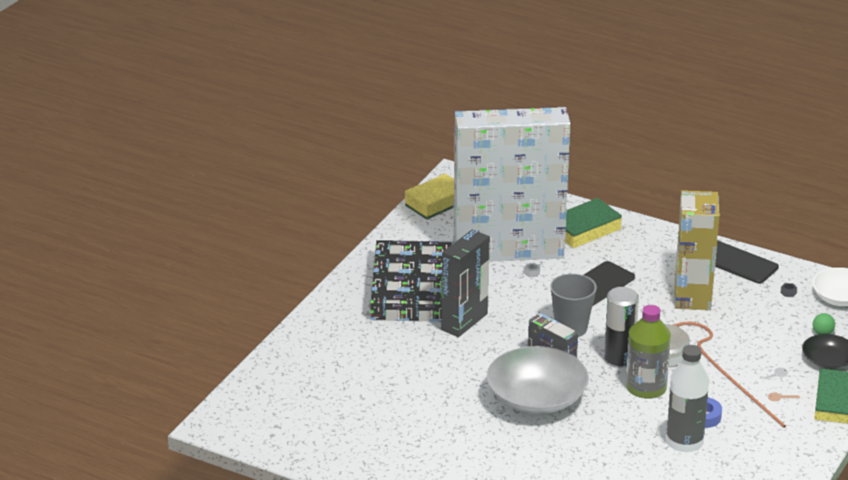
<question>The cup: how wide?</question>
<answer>roughly 0.2 feet</answer>
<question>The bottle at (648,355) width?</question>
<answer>roughly 0.2 feet</answer>
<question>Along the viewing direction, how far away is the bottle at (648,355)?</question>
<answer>roughly 13.3 feet</answer>
